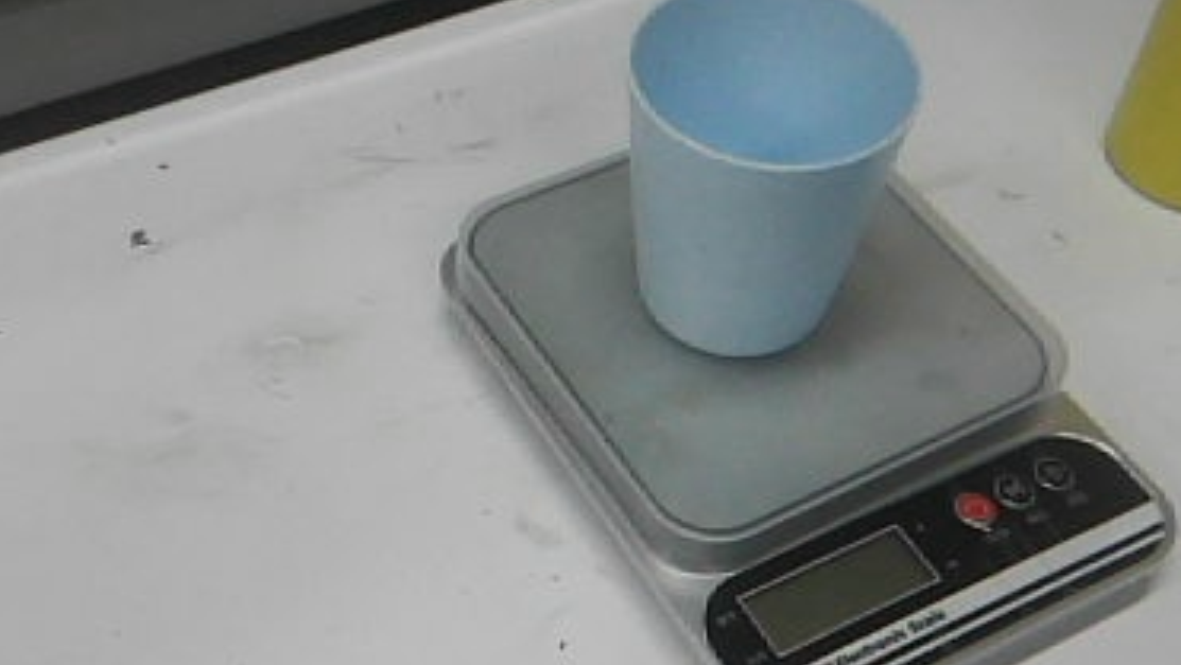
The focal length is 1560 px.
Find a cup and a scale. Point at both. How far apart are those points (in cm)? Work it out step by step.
Cup: pixel (775, 87), depth: about 43.6 cm
Scale: pixel (873, 513), depth: about 43.7 cm
Difference across the image: about 12.2 cm
Depth difference = 43.7 - 43.6 = 0.1 cm
Total distance = sqrt(difference across the image^2 + depth difference^2) = sqrt(12.2^2 + 0.1^2) = 12.2 cm
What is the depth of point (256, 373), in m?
0.487
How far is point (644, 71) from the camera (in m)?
0.408
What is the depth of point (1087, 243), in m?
0.541
